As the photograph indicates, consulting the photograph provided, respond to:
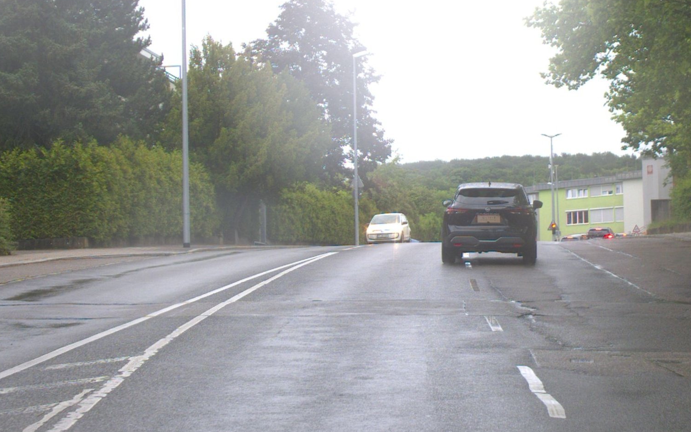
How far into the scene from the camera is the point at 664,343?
15.4 meters

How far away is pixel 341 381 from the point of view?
478 inches

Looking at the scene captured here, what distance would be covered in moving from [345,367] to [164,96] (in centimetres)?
4726

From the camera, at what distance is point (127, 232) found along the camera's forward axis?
156 ft

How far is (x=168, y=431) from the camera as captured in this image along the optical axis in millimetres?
9732

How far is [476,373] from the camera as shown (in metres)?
12.8

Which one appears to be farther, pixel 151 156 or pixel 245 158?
pixel 245 158

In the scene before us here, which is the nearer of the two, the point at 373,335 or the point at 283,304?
the point at 373,335

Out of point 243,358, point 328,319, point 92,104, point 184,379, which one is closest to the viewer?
point 184,379

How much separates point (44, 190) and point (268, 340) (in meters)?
30.2

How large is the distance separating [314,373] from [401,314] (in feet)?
19.3

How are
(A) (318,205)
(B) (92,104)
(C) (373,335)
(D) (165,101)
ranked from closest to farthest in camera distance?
(C) (373,335) < (B) (92,104) < (D) (165,101) < (A) (318,205)

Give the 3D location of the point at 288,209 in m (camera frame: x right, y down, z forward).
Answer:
(-2.64, -0.29, 72.93)

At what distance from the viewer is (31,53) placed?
4682cm

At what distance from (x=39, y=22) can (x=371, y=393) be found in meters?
38.2

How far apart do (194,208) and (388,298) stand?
119 ft

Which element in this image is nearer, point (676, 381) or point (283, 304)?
point (676, 381)

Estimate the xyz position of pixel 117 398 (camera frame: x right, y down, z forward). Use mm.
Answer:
(-1621, 1285, 11249)

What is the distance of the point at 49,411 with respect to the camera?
10.6 metres

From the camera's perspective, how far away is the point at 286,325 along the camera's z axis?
17.2m

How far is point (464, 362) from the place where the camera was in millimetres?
13480

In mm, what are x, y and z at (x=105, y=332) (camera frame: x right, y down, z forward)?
(-2476, 1192, 16326)

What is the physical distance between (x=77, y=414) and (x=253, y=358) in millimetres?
3631
